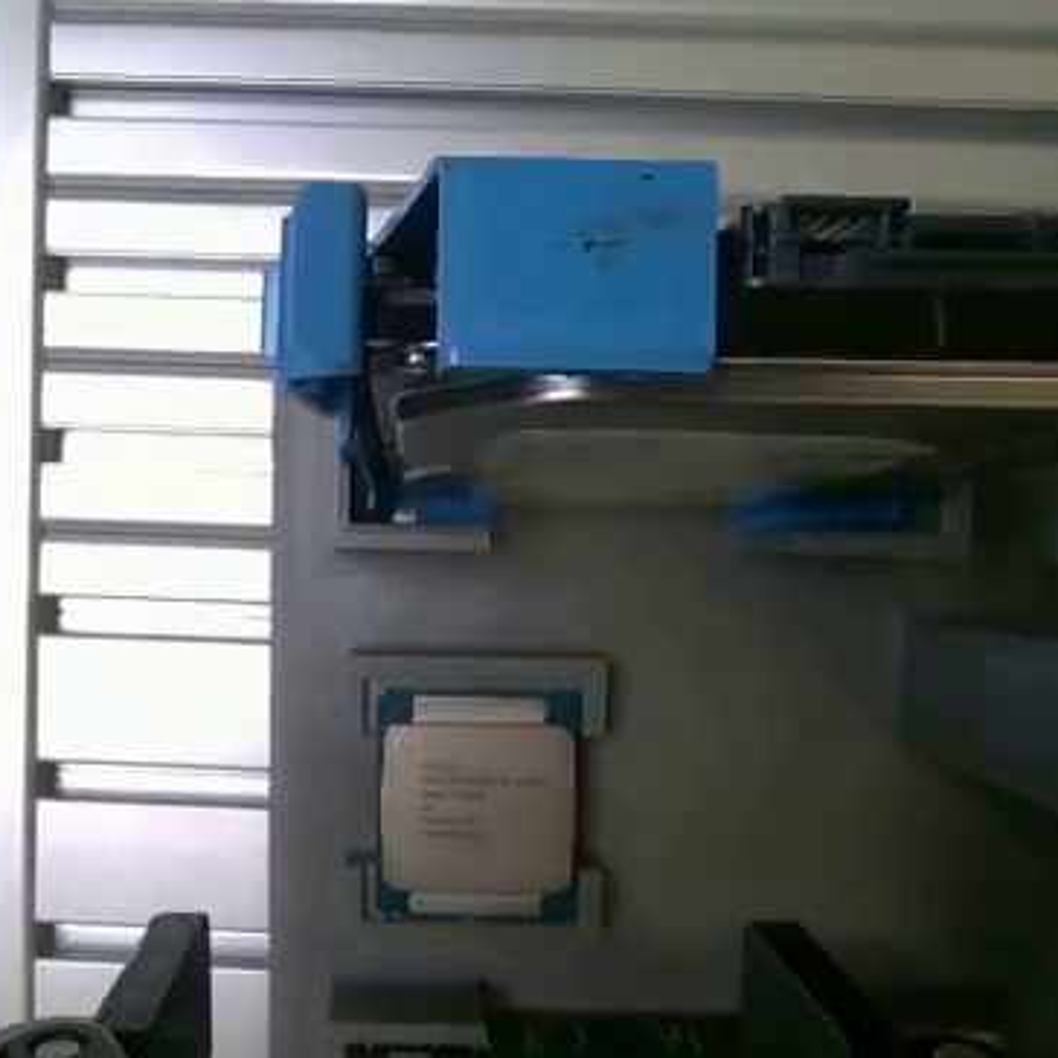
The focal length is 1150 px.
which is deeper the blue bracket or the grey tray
the grey tray
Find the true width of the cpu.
about 4.3 cm
